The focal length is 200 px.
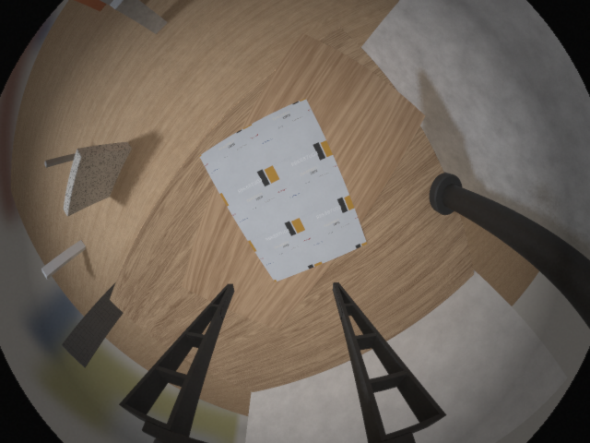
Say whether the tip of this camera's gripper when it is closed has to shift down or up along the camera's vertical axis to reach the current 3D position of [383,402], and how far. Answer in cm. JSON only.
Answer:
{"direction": "down", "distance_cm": 46.5}

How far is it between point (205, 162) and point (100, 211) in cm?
181.6

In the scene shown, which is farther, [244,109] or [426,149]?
[426,149]

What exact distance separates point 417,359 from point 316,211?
1.713 ft

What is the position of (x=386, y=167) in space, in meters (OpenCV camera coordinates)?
(0.167, -0.098, 0.328)

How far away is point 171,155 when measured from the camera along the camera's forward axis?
3.479ft

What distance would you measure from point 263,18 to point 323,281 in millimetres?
1421

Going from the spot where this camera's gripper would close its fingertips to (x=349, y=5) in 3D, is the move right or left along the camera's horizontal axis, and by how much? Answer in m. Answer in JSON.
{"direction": "right", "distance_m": 0.360}

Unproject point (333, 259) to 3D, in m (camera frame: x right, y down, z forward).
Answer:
(0.078, 0.078, 0.397)

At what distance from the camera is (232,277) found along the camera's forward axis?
1.350 feet

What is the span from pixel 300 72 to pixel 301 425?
0.961 m

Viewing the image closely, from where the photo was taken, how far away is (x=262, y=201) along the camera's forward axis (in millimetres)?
350

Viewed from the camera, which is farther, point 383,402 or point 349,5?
point 349,5

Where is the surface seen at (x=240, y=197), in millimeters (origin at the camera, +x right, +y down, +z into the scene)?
(-98, -42, 346)

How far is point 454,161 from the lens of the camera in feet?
1.761

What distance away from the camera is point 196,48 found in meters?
0.801

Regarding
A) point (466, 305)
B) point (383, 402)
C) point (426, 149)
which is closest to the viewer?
point (426, 149)

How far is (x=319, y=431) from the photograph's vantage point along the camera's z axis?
1.240 feet

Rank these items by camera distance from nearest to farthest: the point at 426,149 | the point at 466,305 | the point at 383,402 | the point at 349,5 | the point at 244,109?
the point at 244,109 < the point at 426,149 < the point at 383,402 < the point at 466,305 < the point at 349,5

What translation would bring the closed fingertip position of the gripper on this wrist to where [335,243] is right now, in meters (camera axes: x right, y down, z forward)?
(0.087, -0.005, 0.246)

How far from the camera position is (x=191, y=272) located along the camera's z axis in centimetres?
40.9

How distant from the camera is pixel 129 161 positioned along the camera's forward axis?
1049 millimetres

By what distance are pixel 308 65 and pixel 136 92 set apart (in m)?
1.429

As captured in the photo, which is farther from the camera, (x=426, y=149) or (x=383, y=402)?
(x=383, y=402)

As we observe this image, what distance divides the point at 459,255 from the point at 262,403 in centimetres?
93.3

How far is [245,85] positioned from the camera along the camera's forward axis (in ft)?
3.042

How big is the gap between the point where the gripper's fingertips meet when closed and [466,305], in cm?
61.5
